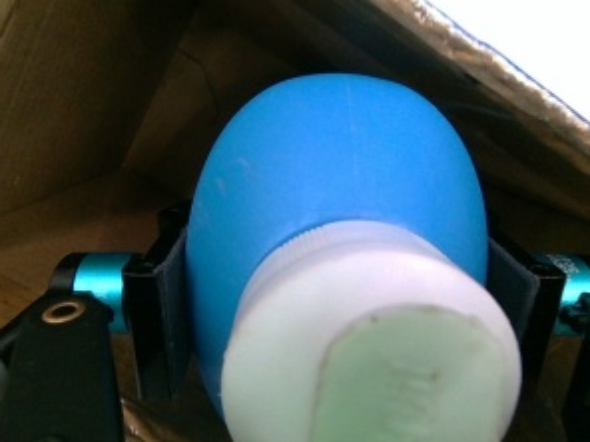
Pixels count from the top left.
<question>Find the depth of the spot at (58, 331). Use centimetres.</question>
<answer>It's roughly 6.4 centimetres from the lens.</answer>
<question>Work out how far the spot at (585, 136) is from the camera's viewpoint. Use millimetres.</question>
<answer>I'd estimate 75 millimetres.</answer>
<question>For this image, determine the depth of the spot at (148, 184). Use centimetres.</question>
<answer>22.2 centimetres or so.</answer>
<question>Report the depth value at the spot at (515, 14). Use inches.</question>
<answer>It's roughly 8.6 inches from the lens.</answer>
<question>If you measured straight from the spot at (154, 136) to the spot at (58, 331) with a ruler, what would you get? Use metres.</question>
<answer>Approximately 0.176 metres.</answer>
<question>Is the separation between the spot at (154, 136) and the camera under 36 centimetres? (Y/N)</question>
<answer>Y.</answer>
